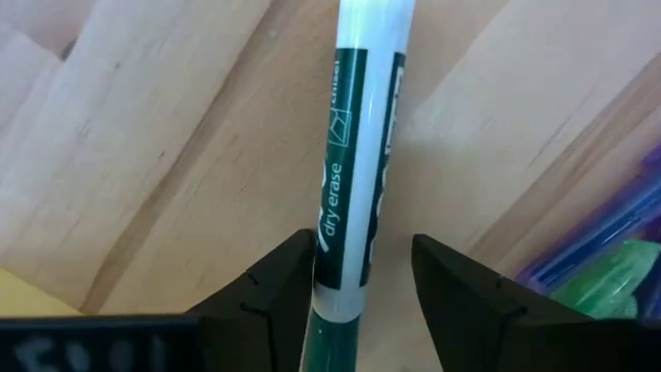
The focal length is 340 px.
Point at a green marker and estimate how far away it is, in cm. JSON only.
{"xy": [364, 177], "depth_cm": 8.4}
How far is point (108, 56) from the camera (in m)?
0.091
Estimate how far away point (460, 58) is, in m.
0.093
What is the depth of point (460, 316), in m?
0.074
